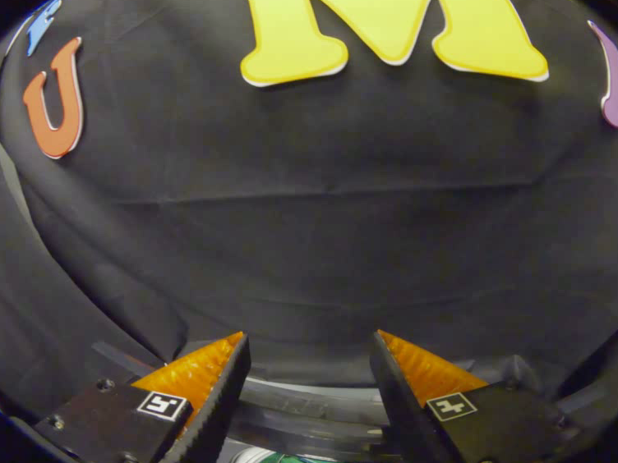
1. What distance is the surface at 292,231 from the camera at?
about 411mm
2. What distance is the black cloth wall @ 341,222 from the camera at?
about 383mm
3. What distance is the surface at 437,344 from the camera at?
about 545mm
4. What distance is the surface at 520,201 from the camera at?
about 295mm
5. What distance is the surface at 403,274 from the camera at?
about 428mm
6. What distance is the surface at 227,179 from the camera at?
about 370mm
